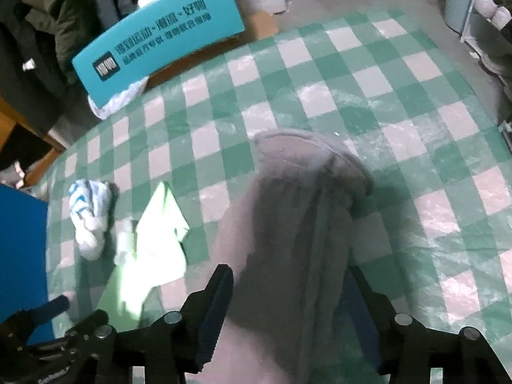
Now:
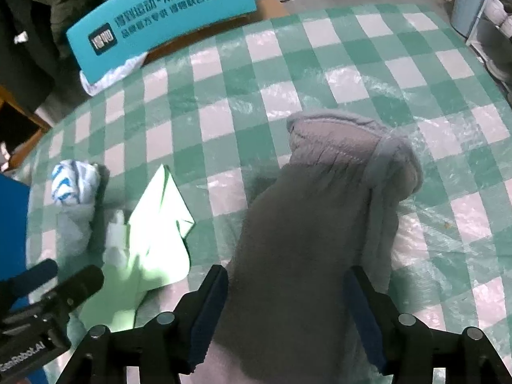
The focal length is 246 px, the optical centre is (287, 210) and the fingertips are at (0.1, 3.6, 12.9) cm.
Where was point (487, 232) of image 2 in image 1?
[454, 227]
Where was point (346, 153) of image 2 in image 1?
[296, 164]
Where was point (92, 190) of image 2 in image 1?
[104, 205]
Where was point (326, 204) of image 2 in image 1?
[284, 209]
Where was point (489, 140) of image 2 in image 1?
[456, 137]
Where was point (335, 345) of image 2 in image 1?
[295, 329]
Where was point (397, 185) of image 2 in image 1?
[345, 187]
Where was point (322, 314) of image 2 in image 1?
[281, 300]
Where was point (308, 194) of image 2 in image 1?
[267, 200]
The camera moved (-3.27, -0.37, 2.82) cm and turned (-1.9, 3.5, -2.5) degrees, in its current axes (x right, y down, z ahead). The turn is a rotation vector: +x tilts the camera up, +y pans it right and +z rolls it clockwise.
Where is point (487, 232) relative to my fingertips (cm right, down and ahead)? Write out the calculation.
In image 1: (454, 227)
Lens distortion: too large to triangulate
Depth: about 14.3 cm
Right of the camera: about 15.5 cm
Down from the camera: about 1.8 cm
From the fingertips = (right, down, depth) - fingertips = (15.5, 1.8, 14.3) - (0.1, 3.6, 12.9) = (15.4, -1.8, 1.4) cm
Between the fingers? no
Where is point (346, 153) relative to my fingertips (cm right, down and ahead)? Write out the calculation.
In image 1: (296, 164)
Lens distortion: small
Without the rotation = (296, 164) rotated by (1.9, -3.5, 2.5) degrees = (283, 156)
Disparity in x = 283 - 346 = -63 px
Pixels from centre = 283 - 287 = -4 px
Depth = (focal length * move right - pixels from centre * move ahead) / disparity = (246 * (-3.27) - (-4) * 2.82) / (-63) = (-804.42 - (-11.28)) / (-63) = -793.14 / (-63) = 12.6 cm
Right of the camera: about 3.2 cm
Down from the camera: about -3.0 cm
From the fingertips = (right, down, depth) - fingertips = (3.2, -3.0, 12.6) - (0.1, 3.6, 12.9) = (3.1, -6.6, -0.3) cm
Between the fingers? no
